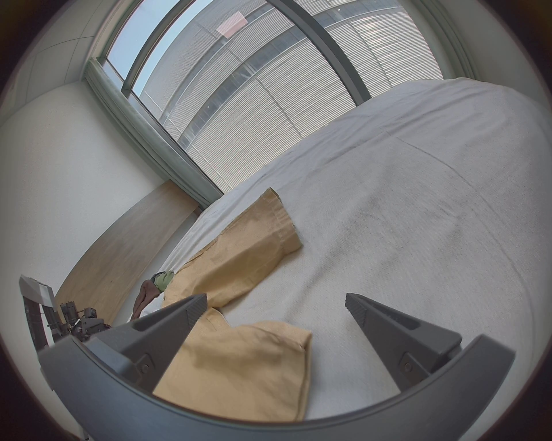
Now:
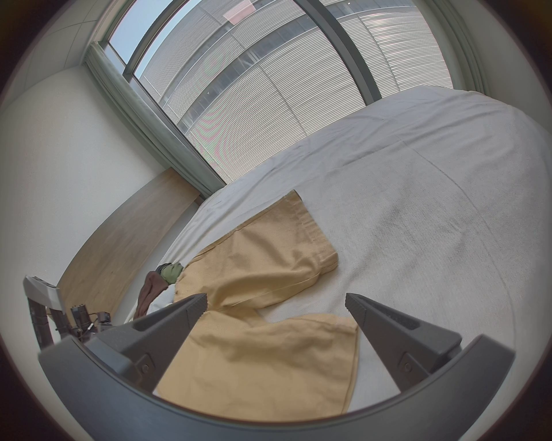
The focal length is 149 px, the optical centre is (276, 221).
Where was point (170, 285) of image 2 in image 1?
[161, 293]
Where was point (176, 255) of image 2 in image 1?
[172, 264]
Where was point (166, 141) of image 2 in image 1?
[164, 154]
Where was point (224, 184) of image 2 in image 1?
[222, 194]
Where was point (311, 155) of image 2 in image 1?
[299, 158]
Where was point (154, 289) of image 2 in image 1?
[147, 297]
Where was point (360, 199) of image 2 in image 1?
[336, 193]
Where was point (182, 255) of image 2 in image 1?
[177, 263]
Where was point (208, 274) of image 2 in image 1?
[192, 280]
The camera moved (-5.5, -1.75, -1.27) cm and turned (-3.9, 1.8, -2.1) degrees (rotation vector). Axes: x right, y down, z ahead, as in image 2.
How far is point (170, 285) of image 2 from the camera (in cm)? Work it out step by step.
Same point in image 1: (161, 293)
Lens distortion: too large to triangulate
Estimated depth ≈ 43.8 cm
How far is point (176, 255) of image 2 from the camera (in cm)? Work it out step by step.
Same point in image 1: (172, 264)
Lens distortion: too large to triangulate
Estimated depth ≈ 67.6 cm
